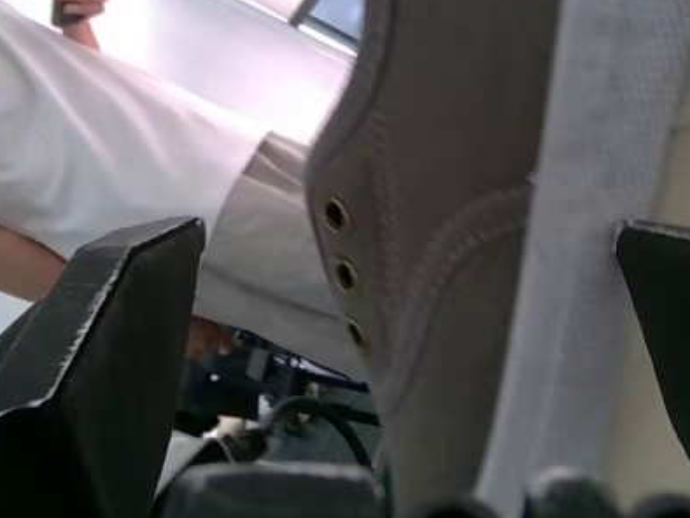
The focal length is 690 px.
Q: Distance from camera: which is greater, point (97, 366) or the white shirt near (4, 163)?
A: It's the white shirt near (4, 163).
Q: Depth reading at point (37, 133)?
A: Depth: 98.0 cm.
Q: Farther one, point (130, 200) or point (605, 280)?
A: Point (130, 200), it's more distant.
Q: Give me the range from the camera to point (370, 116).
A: Approximately 12.7 cm.
